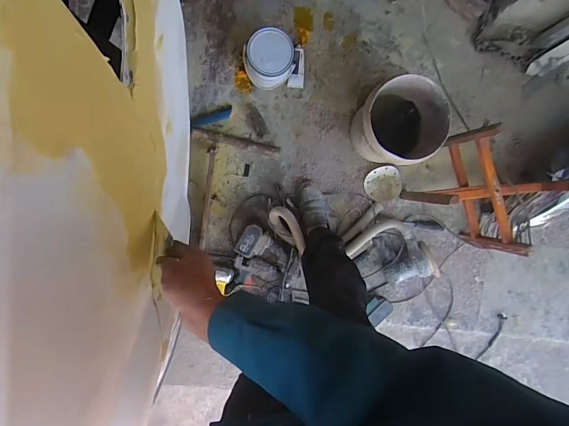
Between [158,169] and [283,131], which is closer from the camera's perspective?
[158,169]

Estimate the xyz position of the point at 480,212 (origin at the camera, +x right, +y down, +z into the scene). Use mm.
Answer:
(750, -1, 1325)

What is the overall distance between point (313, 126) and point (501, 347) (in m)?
1.16

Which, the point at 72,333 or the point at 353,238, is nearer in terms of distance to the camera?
the point at 72,333

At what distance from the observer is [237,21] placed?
48.47 inches

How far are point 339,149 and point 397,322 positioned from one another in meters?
0.70

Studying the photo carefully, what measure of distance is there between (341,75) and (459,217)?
0.69 metres

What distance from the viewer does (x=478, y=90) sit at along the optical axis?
1339 mm

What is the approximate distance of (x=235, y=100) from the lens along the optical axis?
1.24 m

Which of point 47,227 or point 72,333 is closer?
point 47,227

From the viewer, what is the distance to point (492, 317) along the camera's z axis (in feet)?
4.45

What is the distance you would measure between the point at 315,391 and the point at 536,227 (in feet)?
4.53

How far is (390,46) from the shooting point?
50.48 inches

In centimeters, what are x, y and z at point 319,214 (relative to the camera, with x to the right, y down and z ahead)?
(12.4, 0.6, 121.3)

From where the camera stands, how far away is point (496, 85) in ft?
4.40

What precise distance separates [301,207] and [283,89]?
0.43 meters

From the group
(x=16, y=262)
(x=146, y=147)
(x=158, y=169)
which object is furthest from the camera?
(x=158, y=169)

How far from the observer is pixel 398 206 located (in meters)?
1.31

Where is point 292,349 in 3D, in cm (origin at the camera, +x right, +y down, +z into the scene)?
(0.8, 13.6, 34.5)

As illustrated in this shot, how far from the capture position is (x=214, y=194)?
4.098 feet

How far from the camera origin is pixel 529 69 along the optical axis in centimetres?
136.6

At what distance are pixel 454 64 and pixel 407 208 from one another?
0.59m

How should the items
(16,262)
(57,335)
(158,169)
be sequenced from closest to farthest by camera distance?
(16,262) < (57,335) < (158,169)
